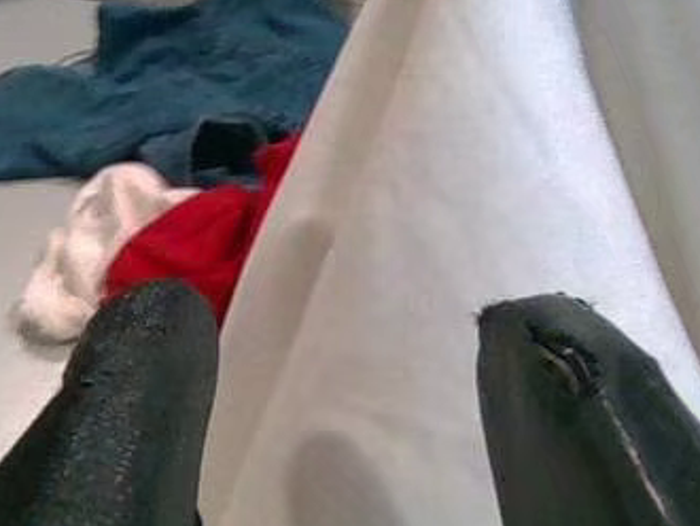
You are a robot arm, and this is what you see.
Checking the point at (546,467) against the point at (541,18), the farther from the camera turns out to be the point at (541,18).
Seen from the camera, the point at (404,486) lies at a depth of 5 in.
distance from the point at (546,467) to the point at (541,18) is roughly 4 in
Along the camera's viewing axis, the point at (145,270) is 15 in out.
